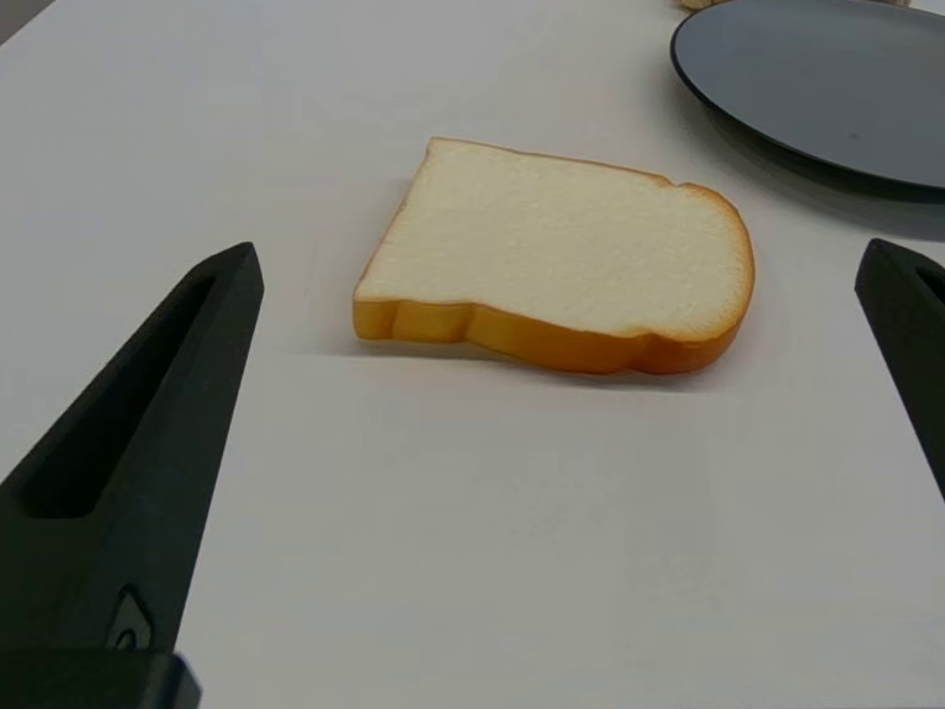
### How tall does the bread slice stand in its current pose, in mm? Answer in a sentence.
Its top is 22 mm up.

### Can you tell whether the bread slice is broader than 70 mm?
yes

